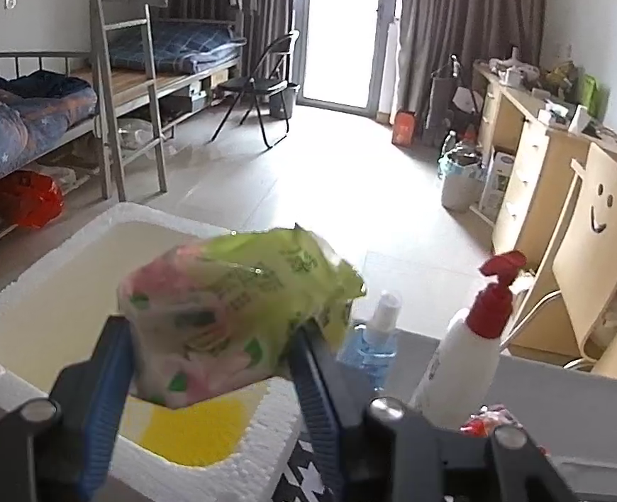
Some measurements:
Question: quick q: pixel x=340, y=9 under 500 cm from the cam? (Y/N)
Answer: Y

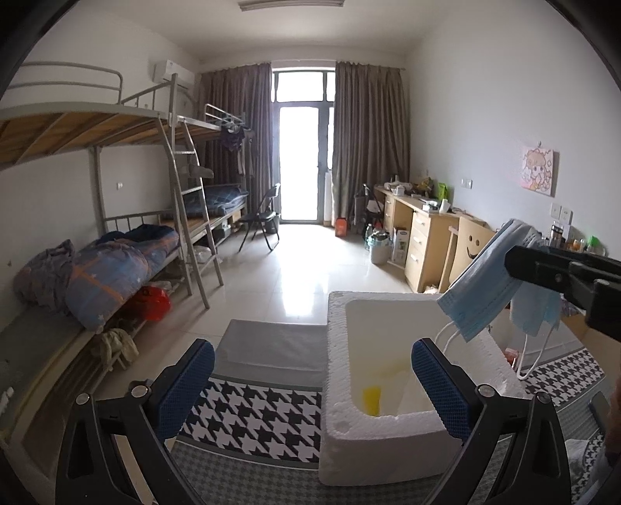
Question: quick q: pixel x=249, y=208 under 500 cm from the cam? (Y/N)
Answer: Y

